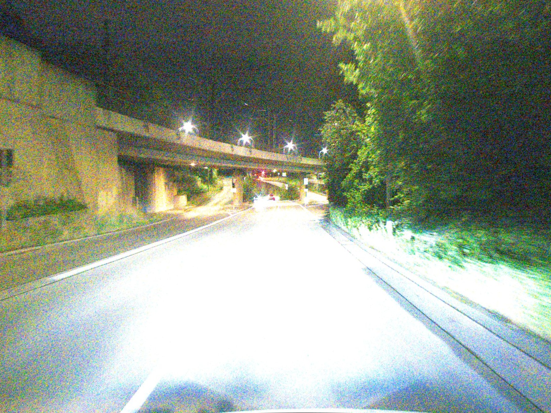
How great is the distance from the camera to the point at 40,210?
22574mm

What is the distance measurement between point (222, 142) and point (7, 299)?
50.2m

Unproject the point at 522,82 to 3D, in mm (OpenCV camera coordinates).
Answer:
(3812, -1821, 8396)

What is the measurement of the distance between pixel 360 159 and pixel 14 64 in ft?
45.2

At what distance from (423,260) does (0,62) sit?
1719cm

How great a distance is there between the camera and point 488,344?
6021 mm

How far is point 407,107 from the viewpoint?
11.1m

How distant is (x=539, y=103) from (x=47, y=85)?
69.0 feet

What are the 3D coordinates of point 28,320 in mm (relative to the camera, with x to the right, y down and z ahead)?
(-3192, 1401, 7355)

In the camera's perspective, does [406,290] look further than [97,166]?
No

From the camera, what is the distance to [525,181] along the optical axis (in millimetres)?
11178

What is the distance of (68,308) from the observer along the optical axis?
817 cm

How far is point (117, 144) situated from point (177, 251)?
18.7 meters

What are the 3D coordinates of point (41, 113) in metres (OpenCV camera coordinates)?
(-9.73, -3.71, 23.63)

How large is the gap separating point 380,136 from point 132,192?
138 ft

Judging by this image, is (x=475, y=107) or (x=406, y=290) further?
(x=475, y=107)

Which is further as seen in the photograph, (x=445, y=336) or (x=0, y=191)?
(x=0, y=191)

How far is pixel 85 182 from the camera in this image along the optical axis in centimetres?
2815

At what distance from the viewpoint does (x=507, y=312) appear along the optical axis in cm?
681

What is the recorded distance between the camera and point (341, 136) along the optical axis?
2868cm

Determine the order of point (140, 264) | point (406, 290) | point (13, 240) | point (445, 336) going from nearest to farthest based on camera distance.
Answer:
point (445, 336), point (406, 290), point (140, 264), point (13, 240)

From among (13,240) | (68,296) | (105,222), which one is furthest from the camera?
(105,222)

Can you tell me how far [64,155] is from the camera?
26054 millimetres
